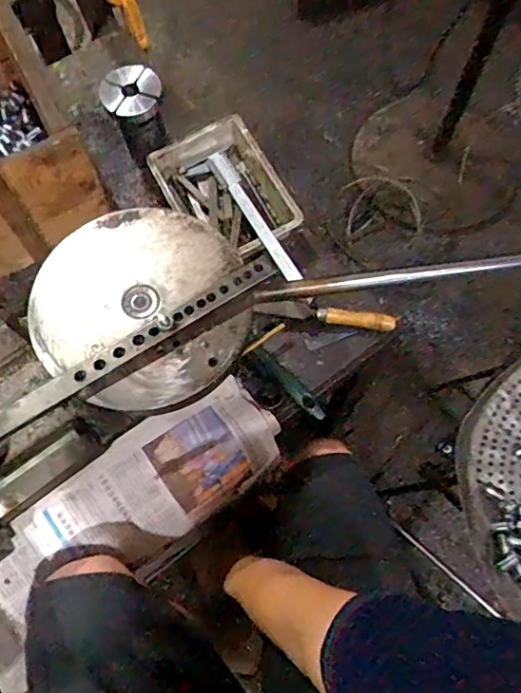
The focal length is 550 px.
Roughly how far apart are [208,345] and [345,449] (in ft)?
0.771

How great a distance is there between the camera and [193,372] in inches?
17.77

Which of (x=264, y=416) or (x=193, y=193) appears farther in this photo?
(x=193, y=193)

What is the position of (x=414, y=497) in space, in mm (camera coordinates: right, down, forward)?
(175, 172, 620)

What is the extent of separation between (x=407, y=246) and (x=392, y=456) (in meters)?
0.926

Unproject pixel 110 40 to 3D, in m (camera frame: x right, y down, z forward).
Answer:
(-0.212, -0.435, 0.778)

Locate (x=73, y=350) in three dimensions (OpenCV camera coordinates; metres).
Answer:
(-0.156, 0.004, 0.457)

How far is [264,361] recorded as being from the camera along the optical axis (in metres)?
0.596

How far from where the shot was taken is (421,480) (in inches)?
24.42

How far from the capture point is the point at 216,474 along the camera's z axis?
562 millimetres

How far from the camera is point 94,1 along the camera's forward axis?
0.747 metres

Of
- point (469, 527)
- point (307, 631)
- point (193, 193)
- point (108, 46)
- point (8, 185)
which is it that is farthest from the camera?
point (108, 46)

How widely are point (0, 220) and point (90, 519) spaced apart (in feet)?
1.027

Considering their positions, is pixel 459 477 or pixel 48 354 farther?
pixel 459 477

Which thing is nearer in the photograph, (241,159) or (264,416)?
(264,416)

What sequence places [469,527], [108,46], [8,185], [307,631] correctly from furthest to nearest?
[108,46]
[469,527]
[8,185]
[307,631]

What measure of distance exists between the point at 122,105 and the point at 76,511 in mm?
445

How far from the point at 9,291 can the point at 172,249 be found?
0.268 meters

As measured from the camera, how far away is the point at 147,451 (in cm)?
54.2

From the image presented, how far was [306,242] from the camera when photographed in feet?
2.174

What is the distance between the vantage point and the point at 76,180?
575 mm

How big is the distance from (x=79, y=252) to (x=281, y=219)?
27.0 centimetres

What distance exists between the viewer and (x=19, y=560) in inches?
20.06
